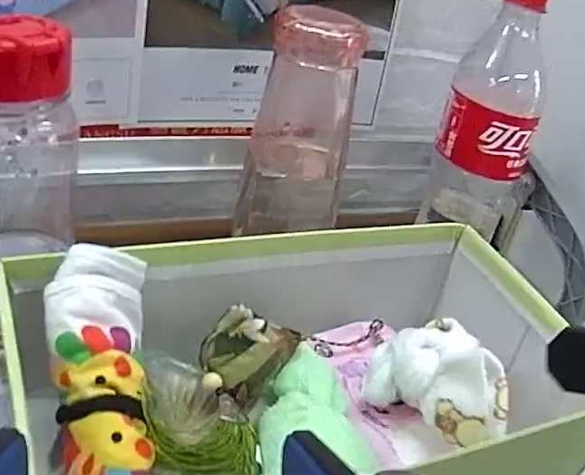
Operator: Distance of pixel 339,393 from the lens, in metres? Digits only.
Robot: 0.327
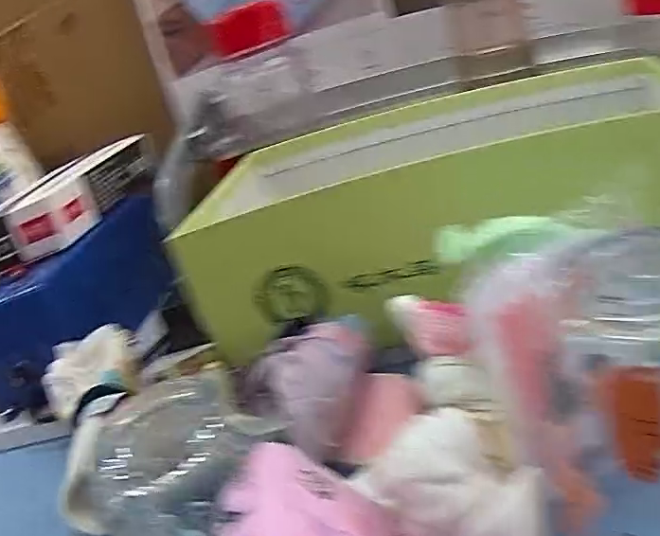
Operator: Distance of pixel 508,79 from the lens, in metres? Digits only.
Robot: 0.467
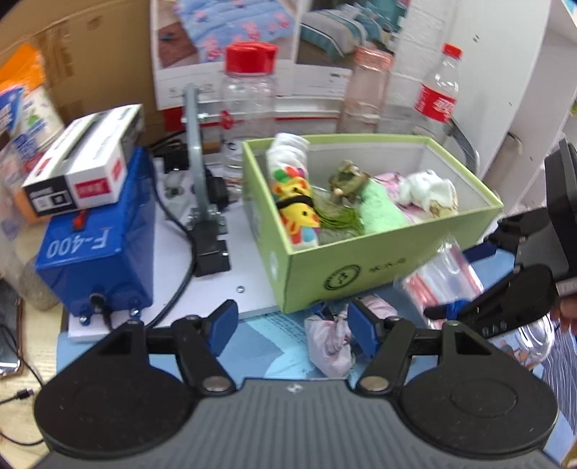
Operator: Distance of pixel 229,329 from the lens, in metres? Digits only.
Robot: 0.119
